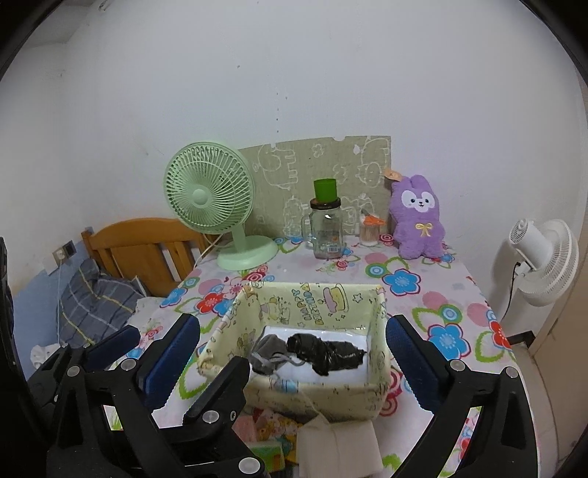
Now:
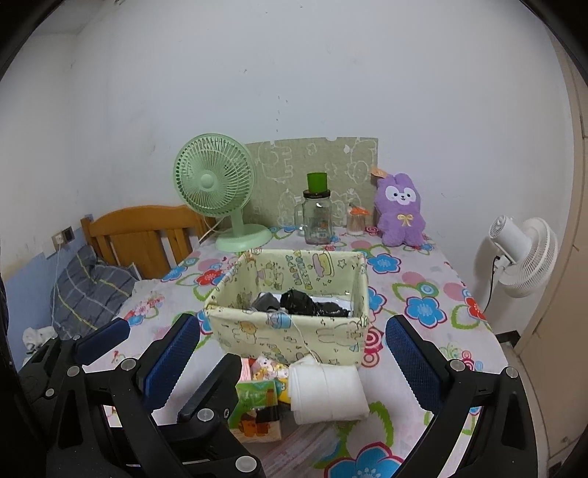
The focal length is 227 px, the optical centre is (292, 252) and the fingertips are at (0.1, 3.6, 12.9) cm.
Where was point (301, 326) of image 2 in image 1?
[309, 394]
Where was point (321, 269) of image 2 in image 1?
[334, 304]
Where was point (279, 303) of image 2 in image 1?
[285, 346]
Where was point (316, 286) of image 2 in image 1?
[328, 321]
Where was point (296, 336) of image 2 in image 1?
[304, 399]
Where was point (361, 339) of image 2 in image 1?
[379, 401]
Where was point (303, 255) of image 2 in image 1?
[311, 289]
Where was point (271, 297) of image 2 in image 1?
[276, 341]
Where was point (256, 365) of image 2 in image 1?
[262, 419]
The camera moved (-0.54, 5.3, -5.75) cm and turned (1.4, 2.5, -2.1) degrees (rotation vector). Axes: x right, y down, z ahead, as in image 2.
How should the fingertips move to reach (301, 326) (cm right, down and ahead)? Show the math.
Match in image 1: (309, 394)
Lens distortion: too large to triangulate
Depth by eye ≈ 22.7 cm
Right of the camera ≈ 0.9 cm
Down from the camera ≈ 7.7 cm
From the fingertips = (right, down, depth) − fingertips = (0.9, 7.7, 22.7) − (0.1, 3.6, 12.9) = (0.8, 4.1, 9.8) cm
Between the fingers? no
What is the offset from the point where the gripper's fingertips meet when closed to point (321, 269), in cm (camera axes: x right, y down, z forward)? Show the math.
Match in image 1: (334, 304)
Lens distortion: small
Without the rotation = (334, 304) rotated by (-1.4, -2.5, 2.1) degrees = (322, 311)
Shift in y = 311 − 269 = 42 px
Pixels from centre = 311 − 252 = 59 px
Depth = (focal length × move down − pixels from centre × move ahead) / shift = (227 × 5.3 − 59 × (-5.75)) / 42 = (1203.1 − (-339.25)) / 42 = 1542.35 / 42 = 36.7 cm
Right of the camera = (x − centre x) × depth / focal length = (321 − 292) × 36.7 / 227 = 4.7 cm
Down from the camera = (y − centre y) × depth / focal length = (269 − 252) × 36.7 / 227 = 2.7 cm
From the fingertips = (right, down, depth) − fingertips = (4.7, 2.7, 36.7) − (0.1, 3.6, 12.9) = (4.6, -0.9, 23.8) cm
Between the fingers? no
